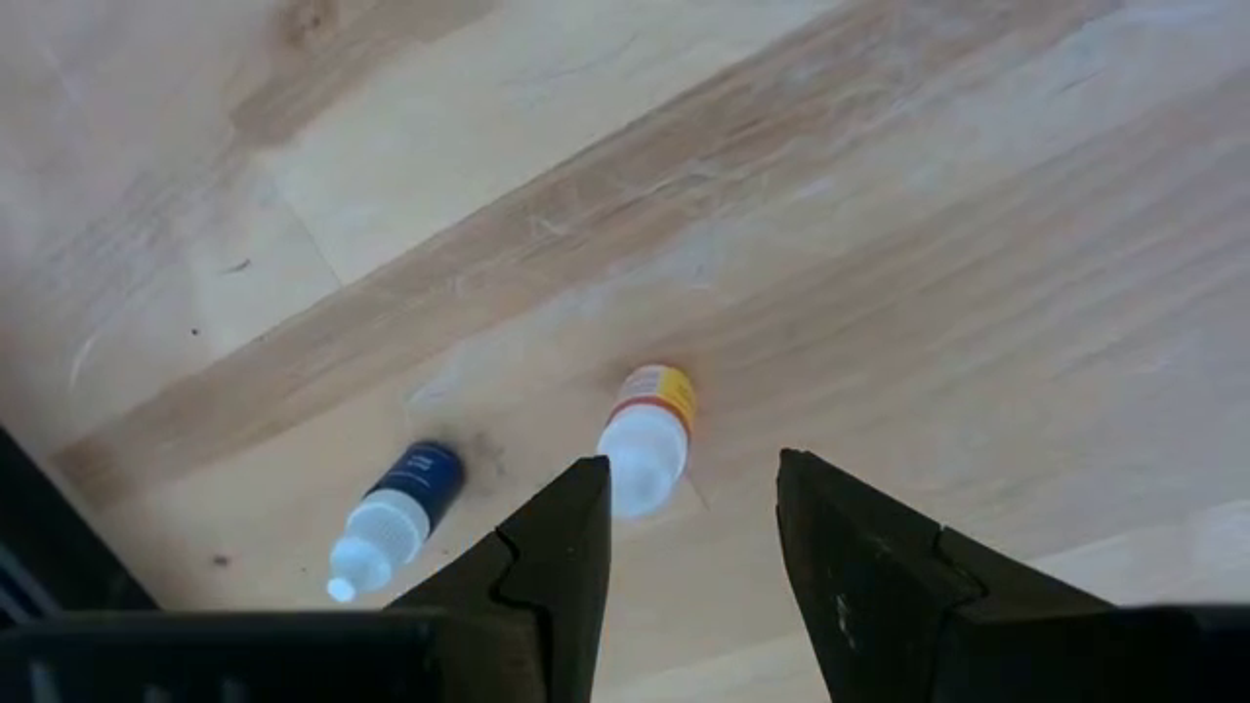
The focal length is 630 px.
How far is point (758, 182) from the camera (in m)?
0.136
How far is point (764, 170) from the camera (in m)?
0.135
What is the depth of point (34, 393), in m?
0.184
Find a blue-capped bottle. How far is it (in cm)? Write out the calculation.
Position in the image: (393, 520)
Edge pixels: (334, 596), (450, 451)
Size in pixels = √((450 - 334)² + (596 - 451)²) = 186 px
Actual size ≈ 4.4 cm
Depth = focal length × actual size / size in pixels = 630 × 4.4 / 186 = 14.9 cm
